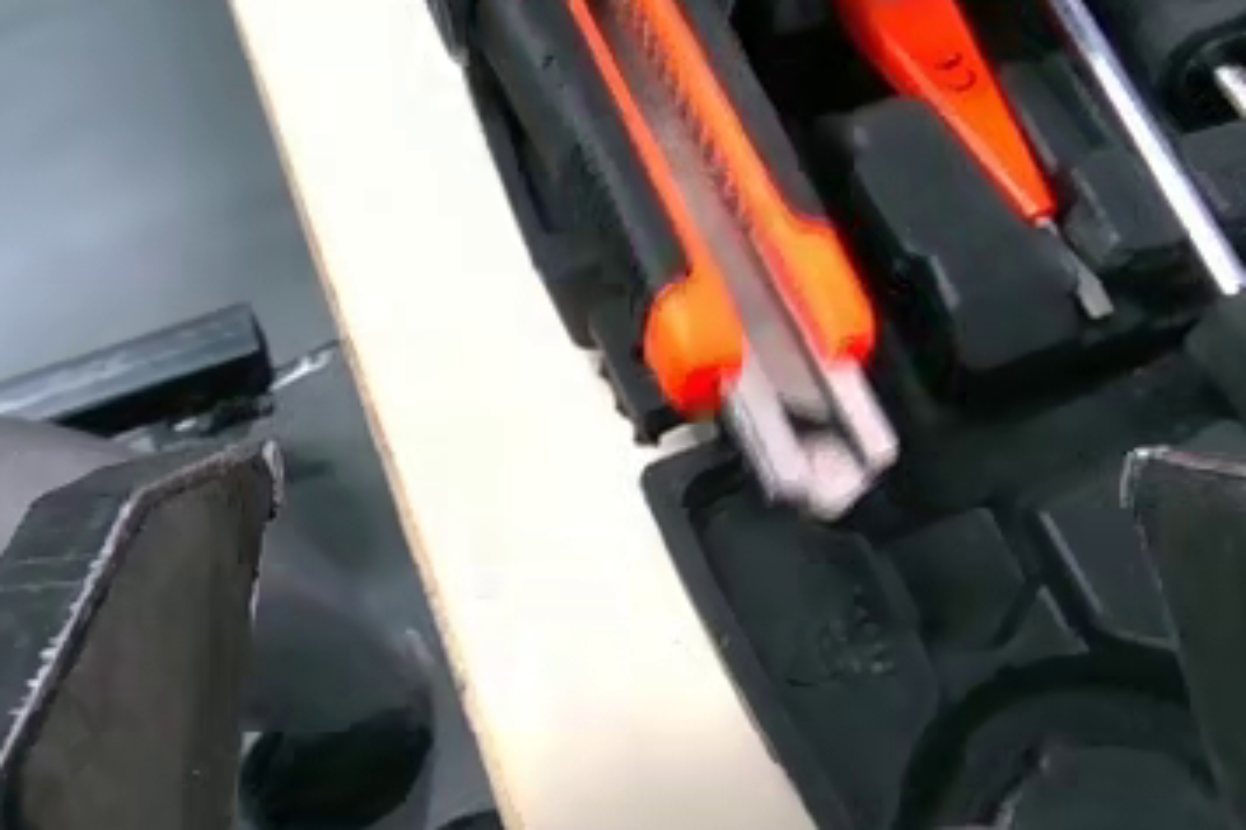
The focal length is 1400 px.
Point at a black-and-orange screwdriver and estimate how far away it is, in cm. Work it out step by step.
Location: (904, 22)
Edge pixels: (898, 86), (976, 39)
Apparent size = √((976 − 898)² + (86 − 39)²) = 91 px
Actual size ≈ 1.6 cm
Distance = focal length × actual size ÷ apparent size = 1400 × 1.6 ÷ 91 = 24.6 cm
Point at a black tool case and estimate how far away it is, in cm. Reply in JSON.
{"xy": [953, 660], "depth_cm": 18.6}
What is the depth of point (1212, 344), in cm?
20.3
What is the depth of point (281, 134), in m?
0.257
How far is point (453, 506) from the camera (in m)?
0.217
